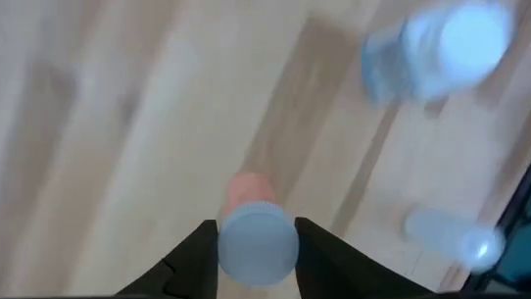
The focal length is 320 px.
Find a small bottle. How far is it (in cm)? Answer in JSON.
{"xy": [469, 243], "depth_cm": 21.3}
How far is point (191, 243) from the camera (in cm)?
8.6
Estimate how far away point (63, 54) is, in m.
0.226
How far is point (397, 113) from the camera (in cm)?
25.6
